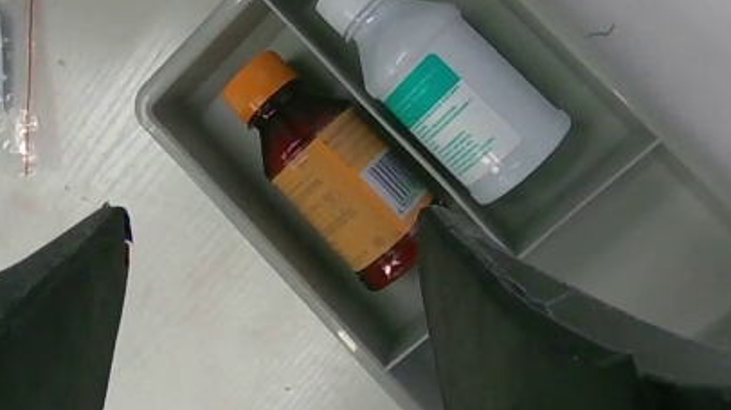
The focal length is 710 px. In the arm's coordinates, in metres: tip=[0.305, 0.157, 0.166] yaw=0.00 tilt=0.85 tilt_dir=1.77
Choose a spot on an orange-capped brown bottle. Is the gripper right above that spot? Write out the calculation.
Orange-capped brown bottle: pixel (339, 173)
Spot straight below the gripper: (341, 169)
Gap right in the image: about -0.001 m
Gap up in the image: about -0.002 m
Image right, in the arm's axes = (cos(yaw), sin(yaw)) = (cos(0.00), sin(0.00)) = (1.000, 0.000)
Image up, in the arm's axes = (-sin(yaw), cos(yaw)) = (0.000, 1.000)
Move = gap right * image right + gap up * image up = -0.001 * (1.000, 0.000) + (-0.002) * (0.000, 1.000) = (-0.001, -0.002) m
Goal = tip + move = (0.305, 0.157) + (-0.001, -0.002) = (0.304, 0.155) m
Distance to move = sqrt((-0.001)^2 + (-0.002)^2) = 0.002 m
Lined up (within 0.02 m)? 0.002 < 0.02, so yes
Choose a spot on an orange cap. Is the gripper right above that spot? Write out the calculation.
Orange cap: pixel (267, 74)
Spot straight below the gripper: (341, 169)
Gap right in the image: about -0.030 m
Gap up in the image: about 0.035 m
Image right, in the arm's axes = (cos(yaw), sin(yaw)) = (cos(0.00), sin(0.00)) = (1.000, 0.000)
Image up, in the arm's axes = (-sin(yaw), cos(yaw)) = (0.000, 1.000)
Move = gap right * image right + gap up * image up = -0.030 * (1.000, 0.000) + 0.035 * (0.000, 1.000) = (-0.030, 0.035) m
Goal = tip + move = (0.305, 0.157) + (-0.030, 0.035) = (0.275, 0.192) m
Distance to move = sqrt((-0.030)^2 + 0.035^2) = 0.046 m
Lined up (within 0.02 m)? 0.046 >= 0.02, so no
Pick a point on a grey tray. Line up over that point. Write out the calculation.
Grey tray: pixel (623, 218)
Spot straight below the gripper: (341, 169)
Gap right in the image: about 0.108 m
Gap up in the image: about -0.022 m
Image right, in the arm's axes = (cos(yaw), sin(yaw)) = (cos(0.00), sin(0.00)) = (1.000, 0.000)
Image up, in the arm's axes = (-sin(yaw), cos(yaw)) = (0.000, 1.000)
Move = gap right * image right + gap up * image up = 0.108 * (1.000, 0.000) + (-0.022) * (0.000, 1.000) = (0.108, -0.022) m
Goal = tip + move = (0.305, 0.157) + (0.108, -0.022) = (0.413, 0.135) m
Distance to move = sqrt(0.108^2 + (-0.022)^2) = 0.110 m
Lined up already (within 0.02 m)? 0.110 >= 0.02, so no
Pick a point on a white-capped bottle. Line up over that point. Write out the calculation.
White-capped bottle: pixel (490, 128)
Spot straight below the gripper: (341, 169)
Gap right in the image: about 0.052 m
Gap up in the image: about 0.016 m
Image right, in the arm's axes = (cos(yaw), sin(yaw)) = (cos(0.00), sin(0.00)) = (1.000, 0.000)
Image up, in the arm's axes = (-sin(yaw), cos(yaw)) = (0.000, 1.000)
Move = gap right * image right + gap up * image up = 0.052 * (1.000, 0.000) + 0.016 * (0.000, 1.000) = (0.052, 0.016) m
Goal = tip + move = (0.305, 0.157) + (0.052, 0.016) = (0.357, 0.173) m
Distance to move = sqrt(0.052^2 + 0.016^2) = 0.054 m
Lined up already (within 0.02 m)? 0.054 >= 0.02, so no
